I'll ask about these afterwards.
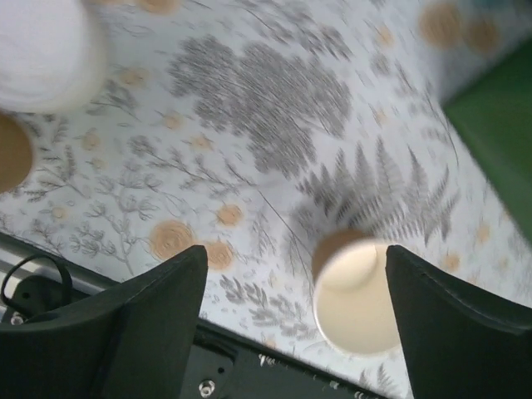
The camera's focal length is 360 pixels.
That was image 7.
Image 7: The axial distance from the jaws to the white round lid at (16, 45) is fifteen centimetres.
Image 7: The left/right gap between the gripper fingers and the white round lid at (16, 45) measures nineteen centimetres to the left.
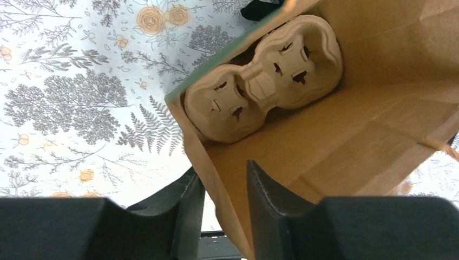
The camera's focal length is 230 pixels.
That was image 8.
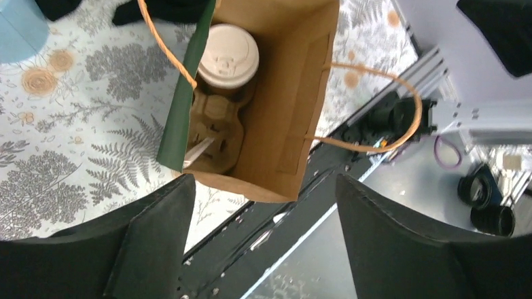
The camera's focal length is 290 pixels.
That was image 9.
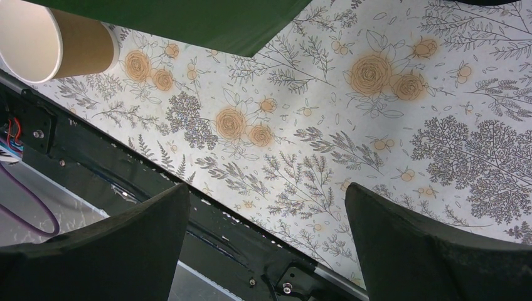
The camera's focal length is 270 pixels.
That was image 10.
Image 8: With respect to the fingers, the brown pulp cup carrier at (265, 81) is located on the right.
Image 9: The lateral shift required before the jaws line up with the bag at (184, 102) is seven centimetres to the left.
